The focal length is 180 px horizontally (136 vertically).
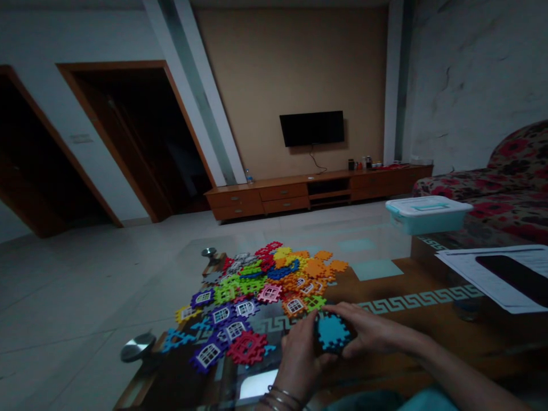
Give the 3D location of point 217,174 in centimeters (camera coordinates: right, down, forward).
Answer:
(-63.9, -48.5, 222.2)

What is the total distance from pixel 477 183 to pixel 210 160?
2.378 m

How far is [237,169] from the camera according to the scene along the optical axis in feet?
7.372

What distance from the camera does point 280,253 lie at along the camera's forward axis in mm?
633

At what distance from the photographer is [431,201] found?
624mm

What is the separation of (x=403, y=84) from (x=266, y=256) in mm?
2792

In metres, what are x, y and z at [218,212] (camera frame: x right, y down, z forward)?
(-0.576, 0.096, 2.055)

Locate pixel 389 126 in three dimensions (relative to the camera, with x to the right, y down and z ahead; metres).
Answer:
(1.500, -1.376, 2.118)

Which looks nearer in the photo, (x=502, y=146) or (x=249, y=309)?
(x=249, y=309)

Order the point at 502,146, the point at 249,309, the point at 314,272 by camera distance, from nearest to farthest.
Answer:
the point at 249,309
the point at 314,272
the point at 502,146

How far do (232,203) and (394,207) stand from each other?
1625 millimetres

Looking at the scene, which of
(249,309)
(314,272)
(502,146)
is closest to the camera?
(249,309)

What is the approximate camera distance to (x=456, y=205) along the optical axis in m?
0.560

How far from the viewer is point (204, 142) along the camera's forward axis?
2049 millimetres

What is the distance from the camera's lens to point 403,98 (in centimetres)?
187.6

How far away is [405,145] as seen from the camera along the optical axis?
2.187 m

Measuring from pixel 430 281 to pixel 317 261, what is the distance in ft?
1.953

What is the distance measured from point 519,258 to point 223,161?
7.687 feet

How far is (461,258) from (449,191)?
0.774m

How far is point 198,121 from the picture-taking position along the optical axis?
1915mm

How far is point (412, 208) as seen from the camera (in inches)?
23.29

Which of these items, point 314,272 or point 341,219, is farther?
point 341,219
